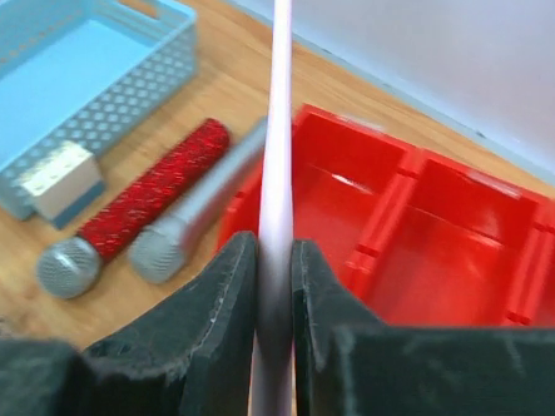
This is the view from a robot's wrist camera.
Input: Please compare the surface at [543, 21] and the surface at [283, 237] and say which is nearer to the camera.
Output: The surface at [283, 237]
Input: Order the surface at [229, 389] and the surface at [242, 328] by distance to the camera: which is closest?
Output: The surface at [229, 389]
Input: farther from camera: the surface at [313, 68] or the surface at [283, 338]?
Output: The surface at [313, 68]
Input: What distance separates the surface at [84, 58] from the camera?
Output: About 680 millimetres
